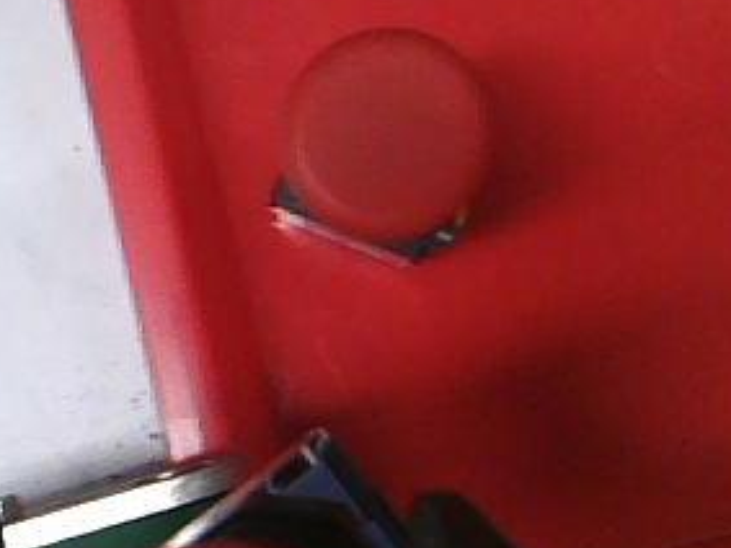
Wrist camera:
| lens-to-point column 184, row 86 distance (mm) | 289 |
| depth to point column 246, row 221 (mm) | 295 |
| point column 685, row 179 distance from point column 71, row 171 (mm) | 143 |
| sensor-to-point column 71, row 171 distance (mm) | 298 |
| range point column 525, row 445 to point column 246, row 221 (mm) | 81 |
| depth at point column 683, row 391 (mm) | 299 |
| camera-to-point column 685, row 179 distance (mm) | 304 |
